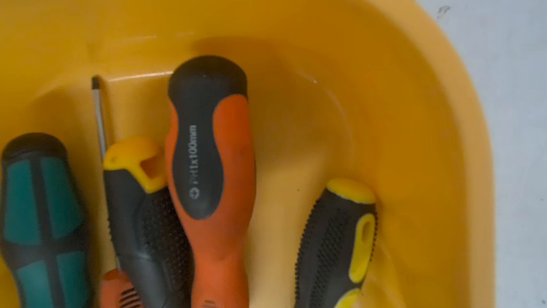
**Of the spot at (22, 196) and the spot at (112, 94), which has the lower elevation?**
The spot at (112, 94)

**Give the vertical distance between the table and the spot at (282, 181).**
Roughly 0.000 metres

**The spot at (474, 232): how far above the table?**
Roughly 0.067 metres

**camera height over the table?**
Roughly 0.133 metres

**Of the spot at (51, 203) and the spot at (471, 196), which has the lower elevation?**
The spot at (51, 203)

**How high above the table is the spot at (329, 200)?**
Roughly 0.022 metres

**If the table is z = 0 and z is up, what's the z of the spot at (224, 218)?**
Roughly 0.031 metres

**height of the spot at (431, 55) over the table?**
Roughly 0.067 metres

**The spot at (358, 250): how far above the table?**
Roughly 0.026 metres

